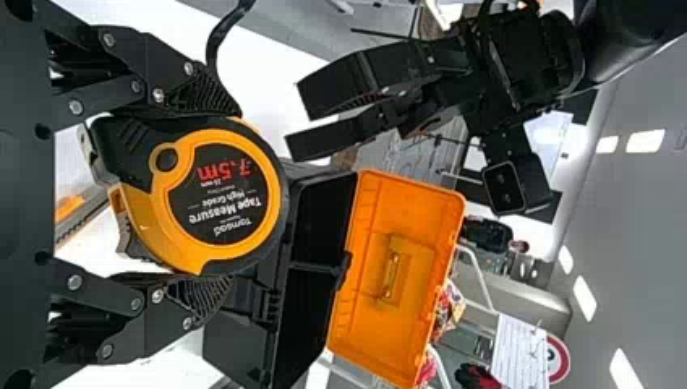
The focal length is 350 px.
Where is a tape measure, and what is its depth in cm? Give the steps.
Pixel: (192, 172)
Opposite edges: (187, 271), (189, 119)
Span in the image = √((189 - 187)² + (271 - 119)²) = 152 px
Actual span ≈ 6.6 cm
Depth = focal length · actual span / span in the image = 350 · 6.6 / 152 = 15.2 cm
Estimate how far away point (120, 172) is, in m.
0.135
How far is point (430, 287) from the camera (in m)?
0.590
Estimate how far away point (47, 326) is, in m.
0.102
